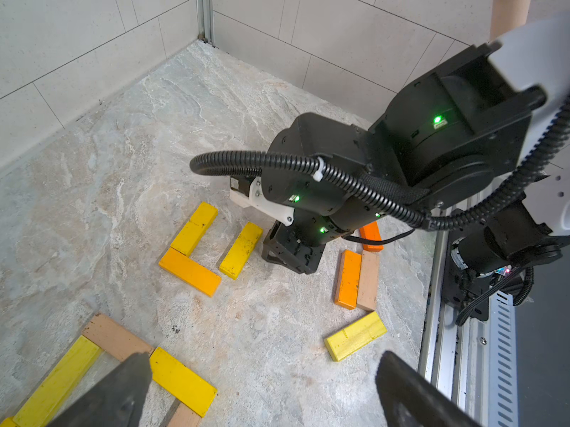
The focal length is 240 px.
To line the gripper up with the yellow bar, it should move 94 mm left and 196 mm down.
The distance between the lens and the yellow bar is 283 mm.
